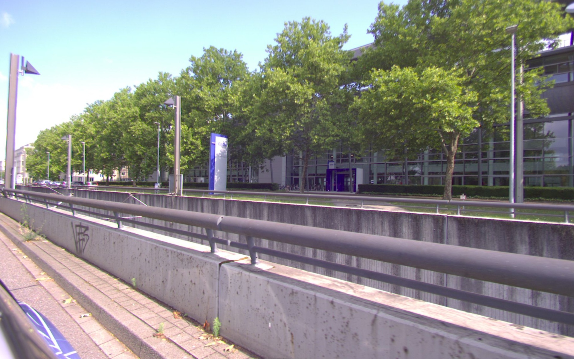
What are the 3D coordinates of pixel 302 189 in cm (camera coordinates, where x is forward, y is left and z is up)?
(4988, -328, -182)

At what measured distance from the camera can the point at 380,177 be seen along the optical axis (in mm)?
45823

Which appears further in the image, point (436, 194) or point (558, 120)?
point (558, 120)

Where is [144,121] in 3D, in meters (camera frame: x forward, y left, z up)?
(46.41, 21.44, 8.60)

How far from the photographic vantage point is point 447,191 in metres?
28.4

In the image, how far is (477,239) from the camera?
7.89 meters

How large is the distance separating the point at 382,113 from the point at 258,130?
11.0 meters

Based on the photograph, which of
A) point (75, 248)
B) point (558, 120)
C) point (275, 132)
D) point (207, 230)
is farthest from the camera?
point (558, 120)

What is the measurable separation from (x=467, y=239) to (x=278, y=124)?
19.0 m

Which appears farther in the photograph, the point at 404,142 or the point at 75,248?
the point at 404,142

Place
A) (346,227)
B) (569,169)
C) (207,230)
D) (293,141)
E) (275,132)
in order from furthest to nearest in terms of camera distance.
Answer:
(569,169) > (293,141) > (275,132) > (207,230) > (346,227)

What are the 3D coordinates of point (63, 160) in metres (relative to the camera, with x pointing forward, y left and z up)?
(71.83, 52.80, 4.14)

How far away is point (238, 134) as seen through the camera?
32.4 m

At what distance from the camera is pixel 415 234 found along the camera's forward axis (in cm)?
894

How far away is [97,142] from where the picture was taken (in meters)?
63.0

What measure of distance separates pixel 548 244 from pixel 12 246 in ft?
40.8

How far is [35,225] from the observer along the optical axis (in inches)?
293

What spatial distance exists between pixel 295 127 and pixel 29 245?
64.9 feet

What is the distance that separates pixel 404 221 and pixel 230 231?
850 centimetres

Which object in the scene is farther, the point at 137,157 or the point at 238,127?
the point at 137,157

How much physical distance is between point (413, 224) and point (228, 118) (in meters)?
27.4

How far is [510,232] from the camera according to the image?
745cm

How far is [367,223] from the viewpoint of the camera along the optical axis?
9931mm
